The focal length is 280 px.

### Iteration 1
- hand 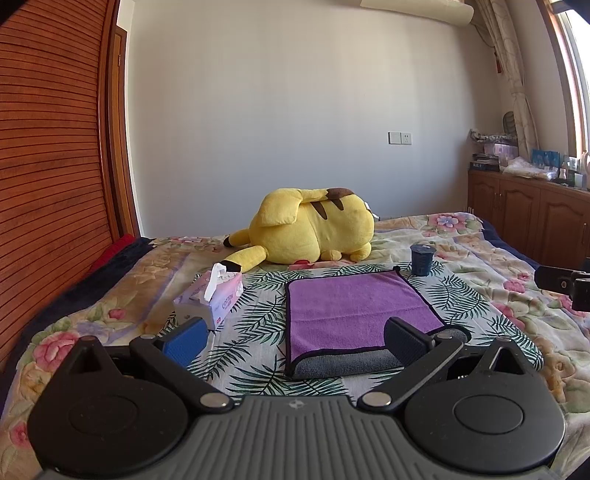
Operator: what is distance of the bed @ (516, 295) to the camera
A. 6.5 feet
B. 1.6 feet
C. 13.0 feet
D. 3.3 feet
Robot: B

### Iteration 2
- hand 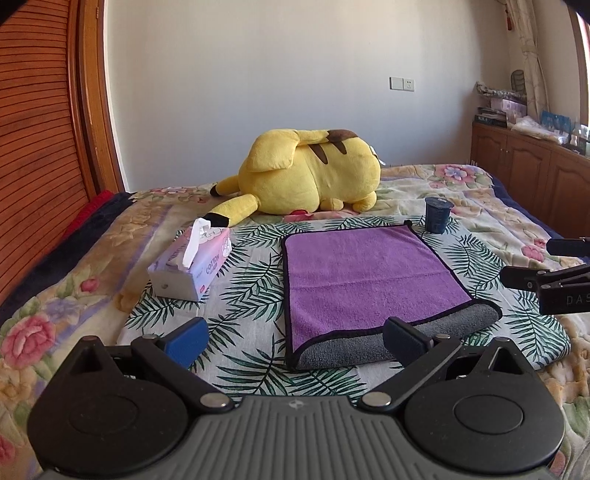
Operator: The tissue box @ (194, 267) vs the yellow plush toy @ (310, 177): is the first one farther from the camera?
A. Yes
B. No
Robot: B
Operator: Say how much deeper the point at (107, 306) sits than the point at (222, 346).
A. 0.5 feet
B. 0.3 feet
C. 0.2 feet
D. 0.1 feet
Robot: B
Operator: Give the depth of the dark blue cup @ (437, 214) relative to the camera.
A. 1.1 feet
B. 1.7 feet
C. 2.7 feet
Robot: B

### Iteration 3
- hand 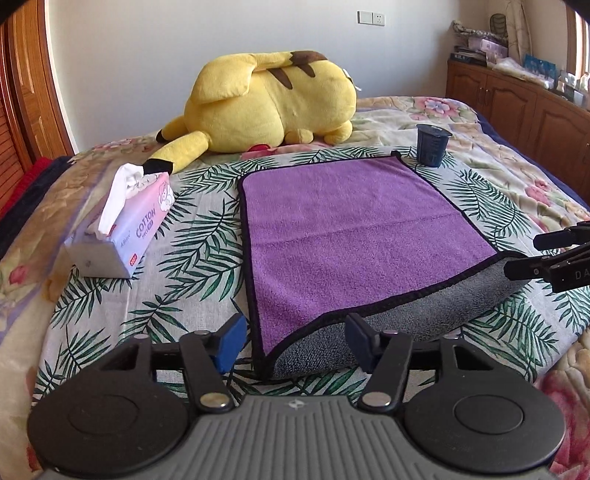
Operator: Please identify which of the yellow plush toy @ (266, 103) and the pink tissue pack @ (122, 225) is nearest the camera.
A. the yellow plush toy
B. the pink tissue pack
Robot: B
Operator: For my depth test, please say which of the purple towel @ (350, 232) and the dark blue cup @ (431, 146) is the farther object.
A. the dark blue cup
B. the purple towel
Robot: A
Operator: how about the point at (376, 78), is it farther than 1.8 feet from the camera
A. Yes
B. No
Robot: A
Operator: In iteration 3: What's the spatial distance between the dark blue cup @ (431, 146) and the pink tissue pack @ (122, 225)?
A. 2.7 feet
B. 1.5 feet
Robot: B
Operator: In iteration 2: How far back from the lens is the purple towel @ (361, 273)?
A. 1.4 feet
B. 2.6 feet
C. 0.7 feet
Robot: A
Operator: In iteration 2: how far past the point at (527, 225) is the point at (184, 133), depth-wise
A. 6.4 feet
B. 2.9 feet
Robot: B
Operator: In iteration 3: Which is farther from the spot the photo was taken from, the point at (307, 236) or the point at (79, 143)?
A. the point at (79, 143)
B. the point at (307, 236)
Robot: A
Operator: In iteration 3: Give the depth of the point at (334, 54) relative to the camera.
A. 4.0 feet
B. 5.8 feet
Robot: A
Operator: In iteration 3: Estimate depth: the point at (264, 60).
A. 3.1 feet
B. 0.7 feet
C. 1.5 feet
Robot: C
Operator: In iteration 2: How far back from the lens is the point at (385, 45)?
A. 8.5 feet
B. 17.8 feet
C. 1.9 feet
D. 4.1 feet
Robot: D
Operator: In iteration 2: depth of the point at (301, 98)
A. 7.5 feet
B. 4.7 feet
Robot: B
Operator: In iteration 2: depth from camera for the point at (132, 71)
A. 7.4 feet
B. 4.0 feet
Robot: B
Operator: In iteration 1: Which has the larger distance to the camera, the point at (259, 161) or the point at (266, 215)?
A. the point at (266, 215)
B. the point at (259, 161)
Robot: B
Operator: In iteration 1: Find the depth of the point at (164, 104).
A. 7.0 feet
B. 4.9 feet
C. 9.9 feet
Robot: B
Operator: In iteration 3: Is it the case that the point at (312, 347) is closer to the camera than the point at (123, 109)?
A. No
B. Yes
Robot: B
